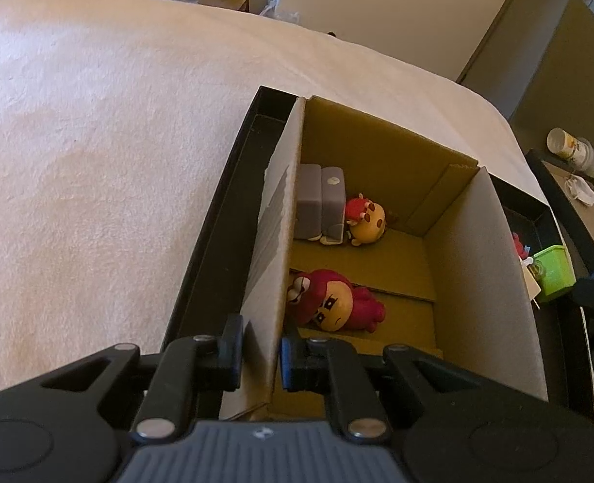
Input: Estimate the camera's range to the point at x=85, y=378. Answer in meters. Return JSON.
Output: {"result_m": 0.072}
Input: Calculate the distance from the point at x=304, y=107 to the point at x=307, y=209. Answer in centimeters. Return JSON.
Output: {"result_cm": 6.9}
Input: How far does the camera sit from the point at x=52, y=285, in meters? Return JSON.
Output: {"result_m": 0.195}
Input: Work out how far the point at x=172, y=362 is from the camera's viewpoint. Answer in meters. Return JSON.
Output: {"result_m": 0.082}
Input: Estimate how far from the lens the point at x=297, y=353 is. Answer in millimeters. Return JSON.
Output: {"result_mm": 102}
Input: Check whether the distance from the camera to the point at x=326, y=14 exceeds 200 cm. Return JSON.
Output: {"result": false}
